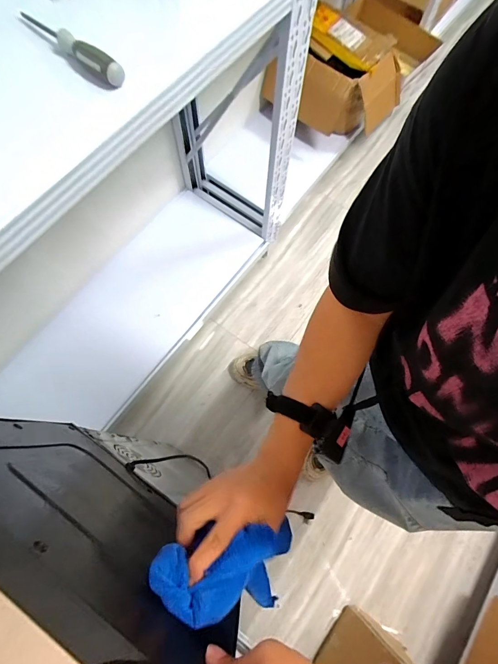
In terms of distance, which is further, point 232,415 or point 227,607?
point 232,415

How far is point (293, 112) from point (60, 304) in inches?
34.60

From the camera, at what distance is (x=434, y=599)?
3.462 ft

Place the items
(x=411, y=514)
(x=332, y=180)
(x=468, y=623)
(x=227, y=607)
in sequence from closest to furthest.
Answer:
1. (x=227, y=607)
2. (x=411, y=514)
3. (x=468, y=623)
4. (x=332, y=180)

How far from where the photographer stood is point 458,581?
42.53 inches

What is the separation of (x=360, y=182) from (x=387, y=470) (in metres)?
1.50

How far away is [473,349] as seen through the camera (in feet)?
0.85

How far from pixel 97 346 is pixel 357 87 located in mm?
1346

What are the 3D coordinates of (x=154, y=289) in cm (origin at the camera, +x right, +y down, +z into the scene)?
(-33.7, -14.9, 125.6)

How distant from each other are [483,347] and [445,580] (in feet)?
4.11

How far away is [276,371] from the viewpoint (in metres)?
0.87

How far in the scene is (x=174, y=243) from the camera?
4.133ft

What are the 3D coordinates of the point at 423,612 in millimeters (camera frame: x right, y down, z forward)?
(560, 900, 1041)

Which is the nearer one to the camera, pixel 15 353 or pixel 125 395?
pixel 15 353

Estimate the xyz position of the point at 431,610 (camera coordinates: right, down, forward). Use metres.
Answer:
(0.587, 0.897, 1.044)

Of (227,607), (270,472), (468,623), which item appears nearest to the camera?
(227,607)

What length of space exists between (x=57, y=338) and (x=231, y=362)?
1.864 ft

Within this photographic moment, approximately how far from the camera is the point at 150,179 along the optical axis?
3.985 ft

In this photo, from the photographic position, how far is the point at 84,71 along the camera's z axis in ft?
1.73

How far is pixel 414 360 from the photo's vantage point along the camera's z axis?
1.104 ft

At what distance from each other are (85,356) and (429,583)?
4.469 feet

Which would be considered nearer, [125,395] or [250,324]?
[125,395]

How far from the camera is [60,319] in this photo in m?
1.11
